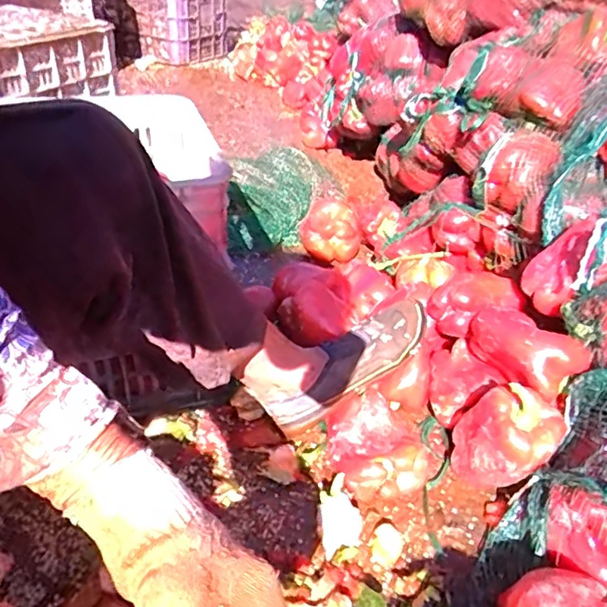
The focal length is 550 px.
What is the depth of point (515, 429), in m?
0.555
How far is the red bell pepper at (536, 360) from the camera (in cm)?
63.9
